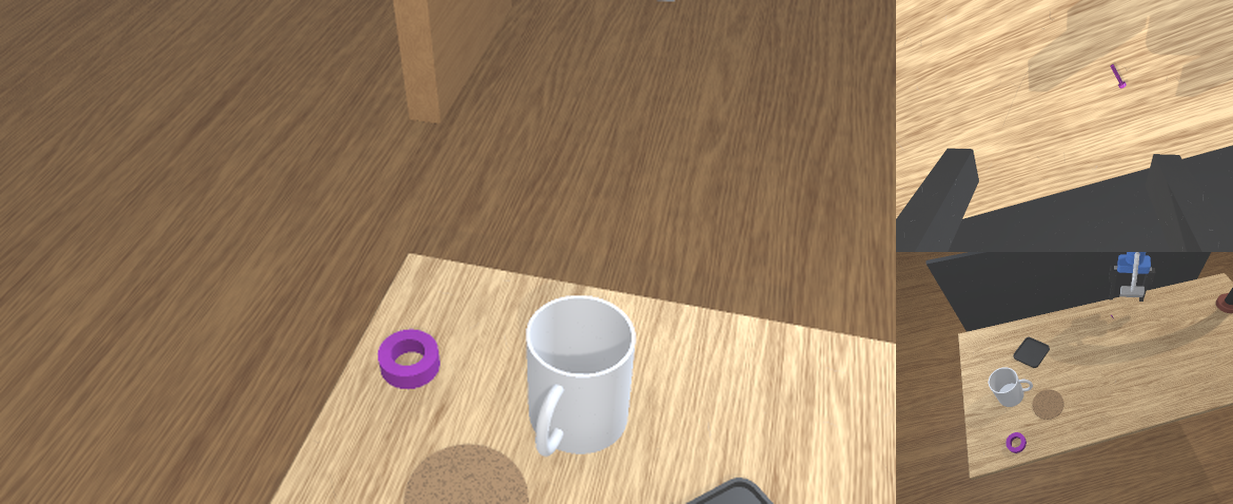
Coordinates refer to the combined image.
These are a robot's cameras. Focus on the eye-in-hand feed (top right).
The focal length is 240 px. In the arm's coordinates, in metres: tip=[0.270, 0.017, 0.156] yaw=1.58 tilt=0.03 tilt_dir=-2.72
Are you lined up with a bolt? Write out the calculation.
Bolt: at (1118, 76)
Where the gripper would land: (1064, 109)
Gap right in the picture: about 0.039 m
Gap up in the picture: about 0.031 m
Picture right, in the arm's axes = (cos(yaw), sin(yaw)) = (cos(1.58), sin(1.58)) = (-0.009, 1.000)
Picture up, in the arm's axes = (-sin(yaw), cos(yaw)) = (-1.000, -0.009)
Move = gap right * picture right + gap up * picture up = 0.039 * (-0.009, 1.000) + 0.031 * (-1.000, -0.009) = (-0.031, 0.039) m
Goal = tip + move = (0.270, 0.017) + (-0.031, 0.039) = (0.239, 0.056) m
Distance to move = sqrt((-0.031)^2 + 0.039^2) = 0.050 m
Lined up (within 0.02 m)? 0.050 >= 0.02, so no
